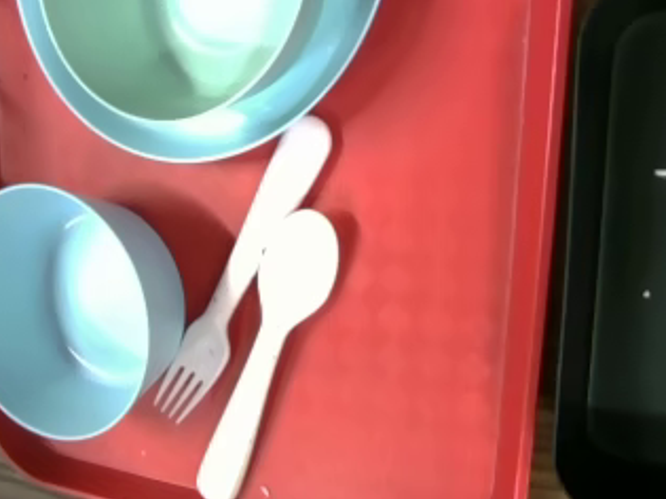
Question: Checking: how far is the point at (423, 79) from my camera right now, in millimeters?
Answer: 276

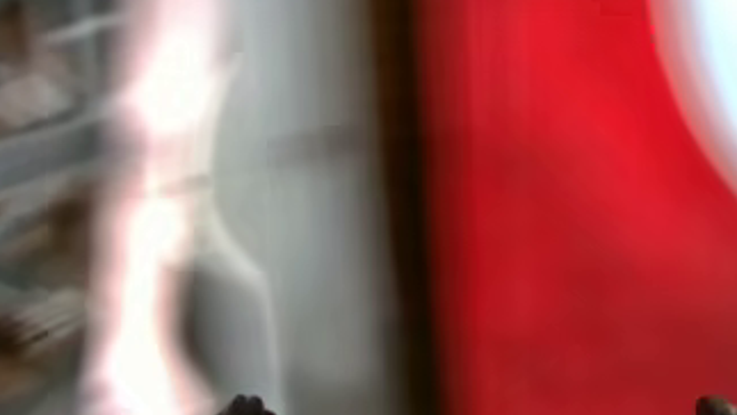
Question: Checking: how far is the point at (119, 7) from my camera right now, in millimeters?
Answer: 186

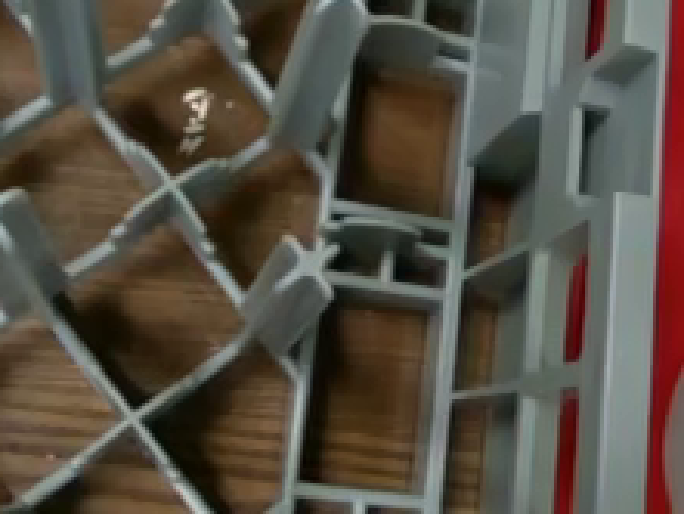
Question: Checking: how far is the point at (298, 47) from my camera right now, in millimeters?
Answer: 209

